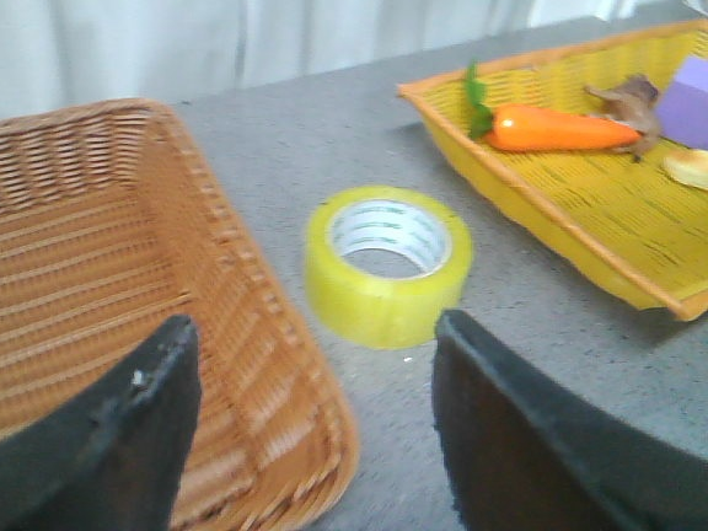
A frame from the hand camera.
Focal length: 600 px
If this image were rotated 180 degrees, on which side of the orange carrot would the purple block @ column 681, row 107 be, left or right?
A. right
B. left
B
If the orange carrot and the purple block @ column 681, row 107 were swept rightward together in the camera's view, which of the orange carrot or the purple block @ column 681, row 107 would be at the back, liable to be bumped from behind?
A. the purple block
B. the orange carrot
B
